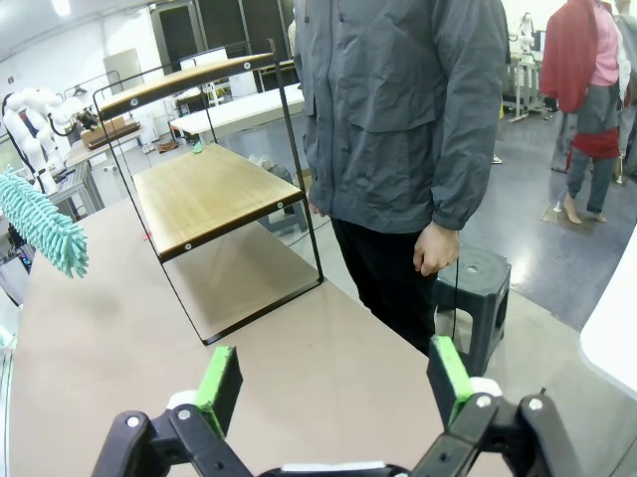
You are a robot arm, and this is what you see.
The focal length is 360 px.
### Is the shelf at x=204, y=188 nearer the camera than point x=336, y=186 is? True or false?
true

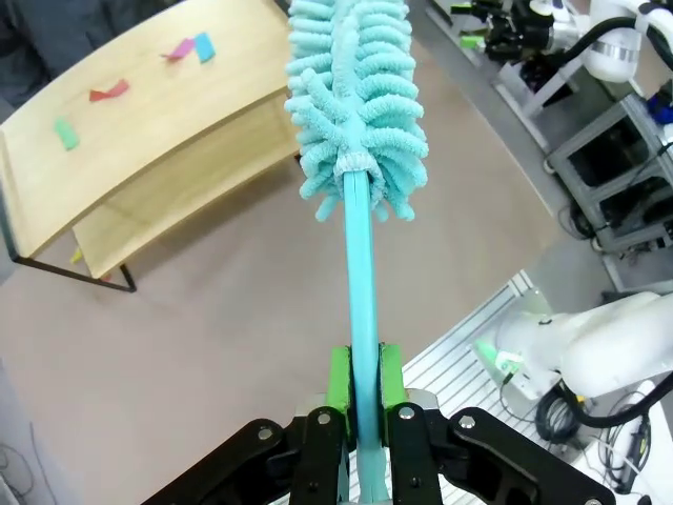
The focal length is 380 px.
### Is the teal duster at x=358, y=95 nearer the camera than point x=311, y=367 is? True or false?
true

